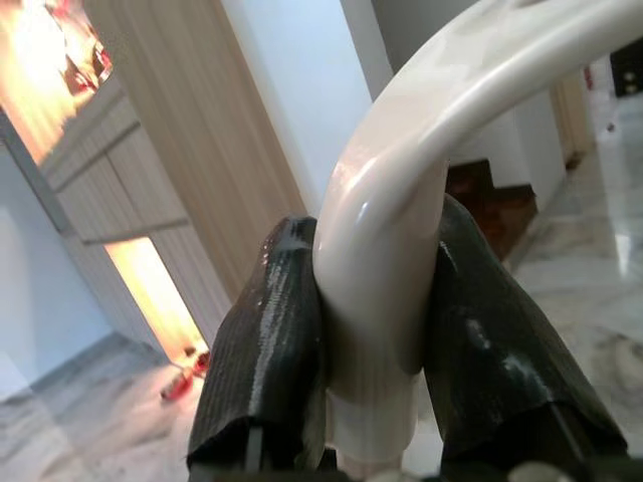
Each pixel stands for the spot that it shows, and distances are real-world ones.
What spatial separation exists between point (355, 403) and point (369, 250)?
3.7 centimetres

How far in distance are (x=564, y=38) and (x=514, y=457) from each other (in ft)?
0.235

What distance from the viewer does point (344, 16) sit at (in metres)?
1.027

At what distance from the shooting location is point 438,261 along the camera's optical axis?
0.216ft

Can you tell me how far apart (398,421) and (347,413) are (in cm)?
1.2

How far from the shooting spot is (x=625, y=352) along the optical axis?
1077 millimetres

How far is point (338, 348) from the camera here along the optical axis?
71 millimetres

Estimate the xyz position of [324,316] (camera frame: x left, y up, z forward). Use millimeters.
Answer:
(0, -14, 68)

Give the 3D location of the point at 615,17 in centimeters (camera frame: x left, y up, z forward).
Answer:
(-4.5, 3.3, 6.2)

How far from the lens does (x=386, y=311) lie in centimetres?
6.5

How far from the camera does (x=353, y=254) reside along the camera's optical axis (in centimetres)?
6.0

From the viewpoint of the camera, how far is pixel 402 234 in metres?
0.058

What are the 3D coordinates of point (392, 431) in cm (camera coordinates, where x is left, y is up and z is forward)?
(-1.5, -4.2, 8.6)

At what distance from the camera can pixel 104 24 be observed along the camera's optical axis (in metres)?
1.019

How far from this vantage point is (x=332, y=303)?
66mm
